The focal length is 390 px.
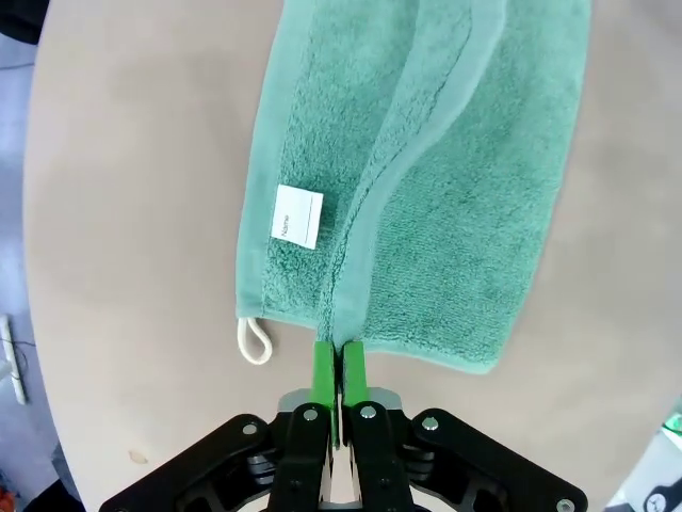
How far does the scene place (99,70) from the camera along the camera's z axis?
197 millimetres

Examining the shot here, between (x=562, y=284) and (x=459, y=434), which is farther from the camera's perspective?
(x=562, y=284)

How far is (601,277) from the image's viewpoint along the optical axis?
0.734 feet

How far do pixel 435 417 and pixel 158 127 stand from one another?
0.704 ft

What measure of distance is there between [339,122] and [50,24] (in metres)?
0.235

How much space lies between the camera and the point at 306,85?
198 mm

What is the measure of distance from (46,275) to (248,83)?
0.698 feet

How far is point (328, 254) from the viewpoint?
0.223m

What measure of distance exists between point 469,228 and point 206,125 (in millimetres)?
165

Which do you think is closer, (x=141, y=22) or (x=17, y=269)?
(x=141, y=22)

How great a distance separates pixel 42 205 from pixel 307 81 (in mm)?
212

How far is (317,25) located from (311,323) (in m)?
0.178

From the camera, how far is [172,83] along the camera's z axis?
20.0 centimetres

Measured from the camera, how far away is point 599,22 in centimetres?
17.5

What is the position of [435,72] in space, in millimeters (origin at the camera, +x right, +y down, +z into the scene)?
(51, -102, 185)

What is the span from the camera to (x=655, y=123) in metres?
0.190

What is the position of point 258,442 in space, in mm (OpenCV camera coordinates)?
(-22, 48, 95)

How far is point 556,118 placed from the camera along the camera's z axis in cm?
19.6

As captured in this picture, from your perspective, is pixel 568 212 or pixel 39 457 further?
pixel 39 457

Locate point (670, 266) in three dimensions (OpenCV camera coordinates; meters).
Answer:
(0.254, 0.003, 0.219)

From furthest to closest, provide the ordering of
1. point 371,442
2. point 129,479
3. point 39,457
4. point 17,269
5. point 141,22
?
point 39,457, point 17,269, point 129,479, point 141,22, point 371,442

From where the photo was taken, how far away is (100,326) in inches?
9.80

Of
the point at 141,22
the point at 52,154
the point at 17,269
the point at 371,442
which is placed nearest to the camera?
the point at 371,442
